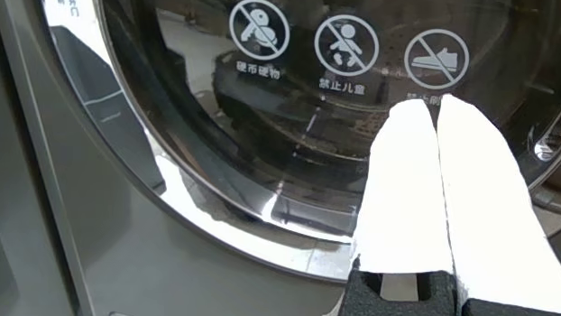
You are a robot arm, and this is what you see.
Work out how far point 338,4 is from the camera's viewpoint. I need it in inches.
about 18.4 inches
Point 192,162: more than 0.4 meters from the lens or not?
yes
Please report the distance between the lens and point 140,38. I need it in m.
about 0.531 meters
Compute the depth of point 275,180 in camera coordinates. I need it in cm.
about 57.9 centimeters
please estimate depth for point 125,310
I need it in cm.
about 78.2 centimeters
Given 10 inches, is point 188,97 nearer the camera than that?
no
